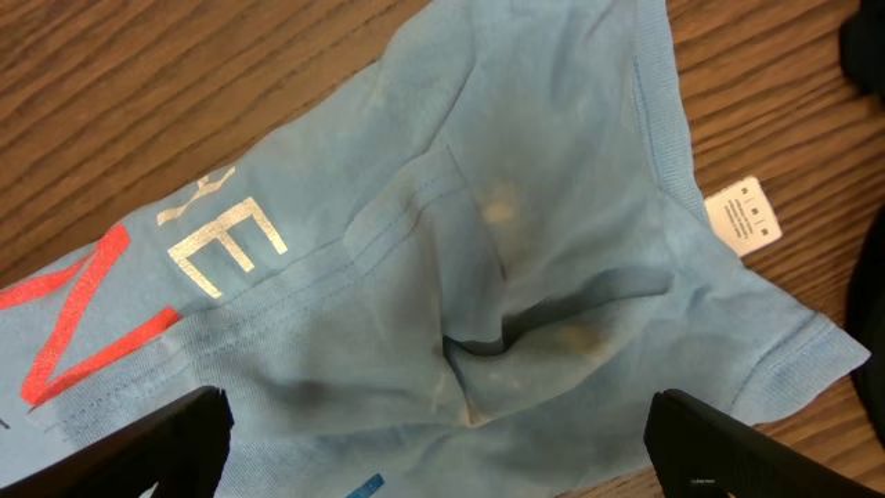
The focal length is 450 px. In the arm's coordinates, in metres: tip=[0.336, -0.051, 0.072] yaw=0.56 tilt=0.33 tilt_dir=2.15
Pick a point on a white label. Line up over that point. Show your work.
White label: pixel (743, 216)
Going straight down, the gripper lands at: (440, 329)
Offset right in the image ≈ 0.116 m
Offset up in the image ≈ 0.040 m
Image right, in the arm's axes = (cos(yaw), sin(yaw)) = (cos(0.56), sin(0.56)) = (0.847, 0.531)
Image up, in the arm's axes = (-sin(yaw), cos(yaw)) = (-0.531, 0.847)
Move = offset right × image right + offset up × image up = 0.116 × (0.847, 0.531) + 0.040 × (-0.531, 0.847) = (0.077, 0.095) m
New position = tip + move = (0.336, -0.051) + (0.077, 0.095) = (0.413, 0.044) m
Length of the move = √(0.077² + 0.095²) = 0.122 m
Lined up before moving (within 0.02 m)? 0.122 ≥ 0.02, so no
